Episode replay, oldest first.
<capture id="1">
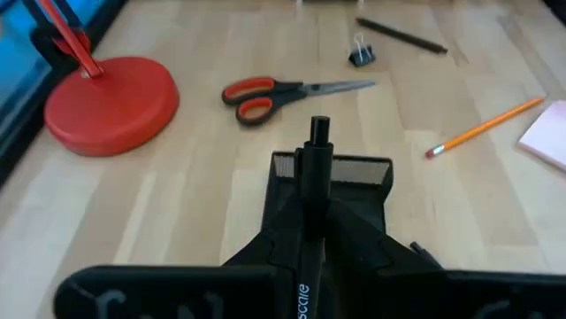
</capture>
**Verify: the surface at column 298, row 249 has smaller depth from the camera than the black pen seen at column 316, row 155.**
yes

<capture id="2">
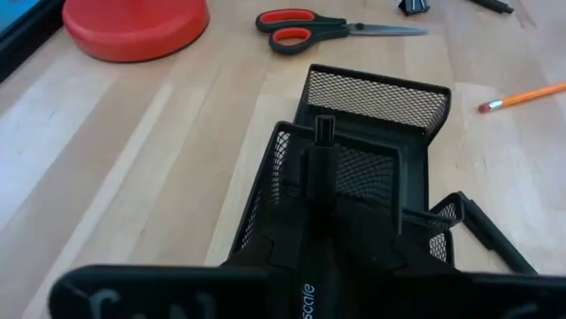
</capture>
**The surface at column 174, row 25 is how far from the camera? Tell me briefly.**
About 28.7cm from the camera.

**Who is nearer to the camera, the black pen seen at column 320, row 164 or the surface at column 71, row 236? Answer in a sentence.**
That would be the black pen seen at column 320, row 164.

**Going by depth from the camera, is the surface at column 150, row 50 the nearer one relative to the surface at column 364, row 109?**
no

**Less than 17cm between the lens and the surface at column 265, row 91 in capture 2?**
no

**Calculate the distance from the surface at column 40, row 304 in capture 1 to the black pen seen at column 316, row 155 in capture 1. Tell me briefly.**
Best guess: 27.8cm.

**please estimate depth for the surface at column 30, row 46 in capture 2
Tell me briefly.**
28.7cm or so.

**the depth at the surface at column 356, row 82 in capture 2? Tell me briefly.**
Depth: 21.7cm.

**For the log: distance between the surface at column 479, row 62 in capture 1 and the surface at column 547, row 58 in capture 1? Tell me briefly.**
Best guess: 9.5cm.

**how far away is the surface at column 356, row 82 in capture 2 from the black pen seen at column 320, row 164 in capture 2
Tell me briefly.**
Roughly 14.2cm.

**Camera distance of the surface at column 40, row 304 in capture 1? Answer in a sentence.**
Its depth is about 23.1cm.

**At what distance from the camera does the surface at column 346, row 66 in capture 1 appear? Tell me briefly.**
About 38.9cm.

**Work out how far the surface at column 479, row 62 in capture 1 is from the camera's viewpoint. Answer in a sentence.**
It's roughly 38.7cm from the lens.

